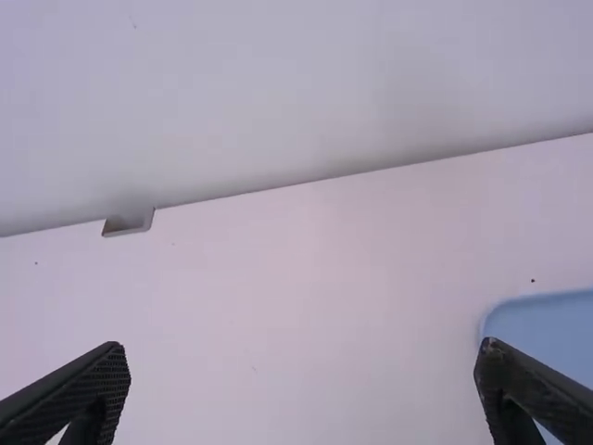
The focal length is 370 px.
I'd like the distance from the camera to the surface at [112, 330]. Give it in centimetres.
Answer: About 35.7 centimetres
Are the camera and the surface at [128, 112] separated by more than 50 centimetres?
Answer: No
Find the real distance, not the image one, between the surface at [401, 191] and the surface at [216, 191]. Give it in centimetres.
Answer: About 22.4 centimetres
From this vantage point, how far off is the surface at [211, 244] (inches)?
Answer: About 15.7 inches
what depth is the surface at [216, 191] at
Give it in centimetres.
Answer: About 45.7 centimetres
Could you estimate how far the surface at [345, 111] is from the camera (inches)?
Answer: About 14.8 inches
